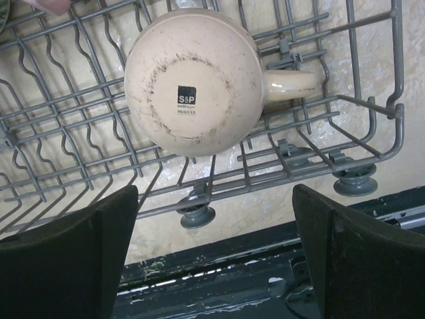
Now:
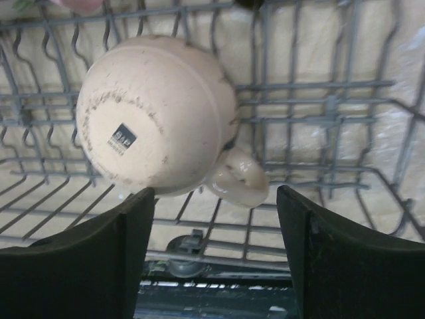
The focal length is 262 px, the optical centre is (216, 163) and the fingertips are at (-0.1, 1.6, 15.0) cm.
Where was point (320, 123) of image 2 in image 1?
[282, 67]
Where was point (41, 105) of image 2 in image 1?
[26, 121]
